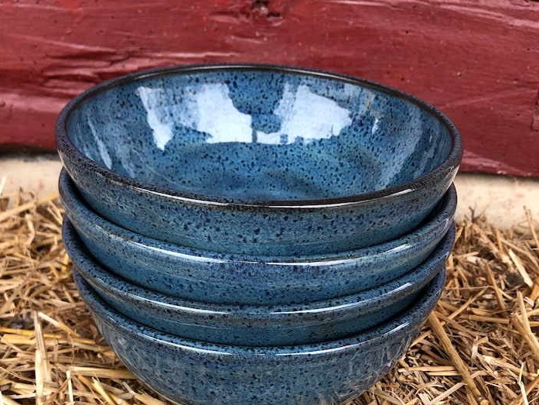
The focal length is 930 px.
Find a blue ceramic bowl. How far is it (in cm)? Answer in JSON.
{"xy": [257, 157], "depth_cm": 48.4}
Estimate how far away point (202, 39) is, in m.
0.55
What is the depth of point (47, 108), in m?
0.58
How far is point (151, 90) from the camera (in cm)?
46.1
